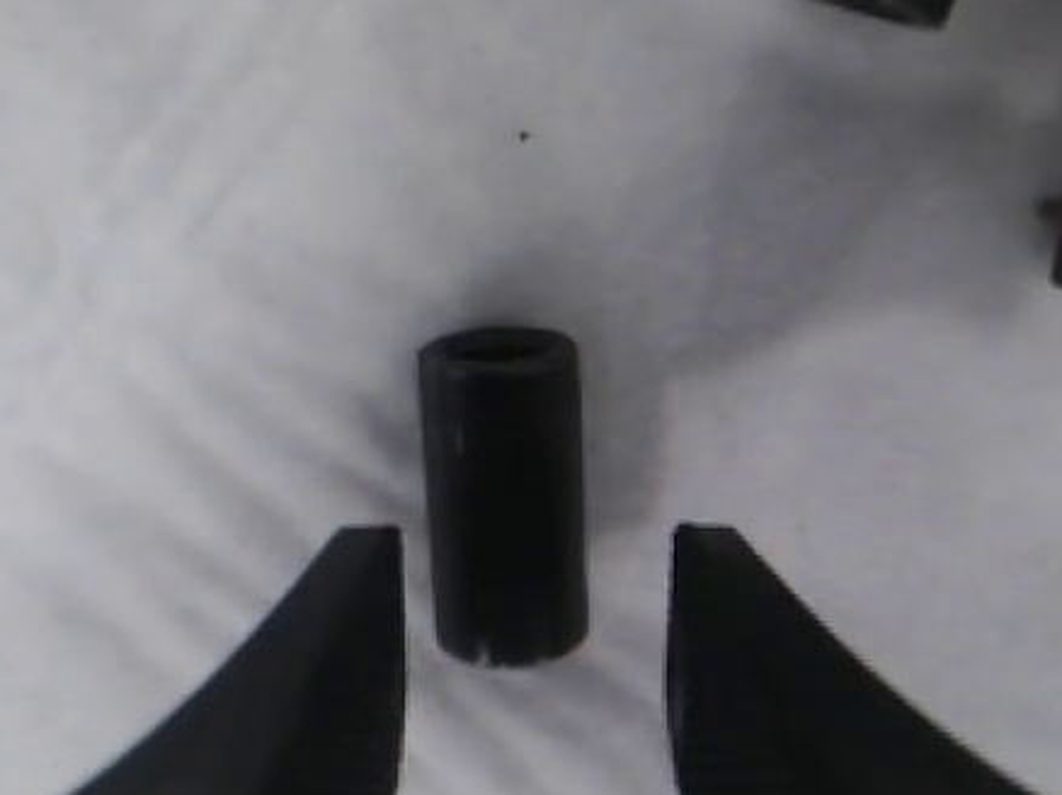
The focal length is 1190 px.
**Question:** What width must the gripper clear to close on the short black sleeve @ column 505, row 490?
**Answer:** around 1.7 centimeters

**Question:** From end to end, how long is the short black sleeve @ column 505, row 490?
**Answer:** around 3.7 centimeters

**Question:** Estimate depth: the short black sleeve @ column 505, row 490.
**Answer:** around 12.5 centimeters

